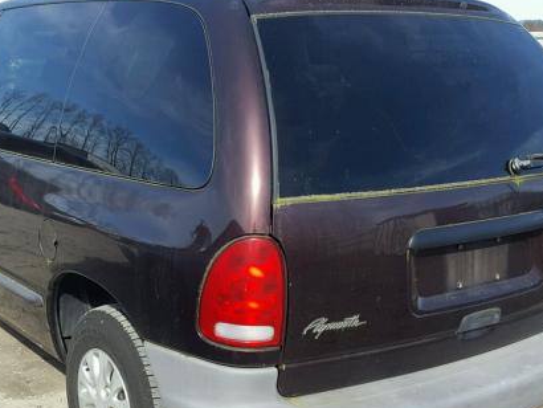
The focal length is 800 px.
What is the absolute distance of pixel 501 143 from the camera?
2.88m

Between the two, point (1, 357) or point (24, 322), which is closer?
point (24, 322)

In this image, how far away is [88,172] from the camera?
2923 mm

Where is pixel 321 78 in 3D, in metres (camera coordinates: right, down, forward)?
(0.16, -0.40, 2.55)

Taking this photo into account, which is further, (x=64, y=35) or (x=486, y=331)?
(x=64, y=35)

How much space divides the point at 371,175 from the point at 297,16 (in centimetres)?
58

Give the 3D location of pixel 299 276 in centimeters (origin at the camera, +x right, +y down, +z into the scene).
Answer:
(8, 22, 239)

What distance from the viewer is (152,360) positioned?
2.63m

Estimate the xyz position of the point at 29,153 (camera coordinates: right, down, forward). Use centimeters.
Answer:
(-101, -21, 332)

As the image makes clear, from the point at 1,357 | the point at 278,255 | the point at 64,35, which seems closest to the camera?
the point at 278,255

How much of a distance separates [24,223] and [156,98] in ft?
3.18

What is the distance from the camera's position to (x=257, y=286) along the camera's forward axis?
2370mm

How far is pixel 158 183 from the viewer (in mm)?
2613

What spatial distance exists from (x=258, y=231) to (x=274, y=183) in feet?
0.49

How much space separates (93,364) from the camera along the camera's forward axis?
3009 mm

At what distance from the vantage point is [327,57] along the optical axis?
8.51ft

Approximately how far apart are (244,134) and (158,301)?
24.2 inches

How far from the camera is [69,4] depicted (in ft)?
11.3

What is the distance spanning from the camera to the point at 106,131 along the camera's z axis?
9.51 ft

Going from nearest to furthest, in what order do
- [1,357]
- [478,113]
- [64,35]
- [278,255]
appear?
[278,255] → [478,113] → [64,35] → [1,357]

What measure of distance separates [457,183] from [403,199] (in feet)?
0.82

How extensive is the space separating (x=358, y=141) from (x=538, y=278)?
979 mm
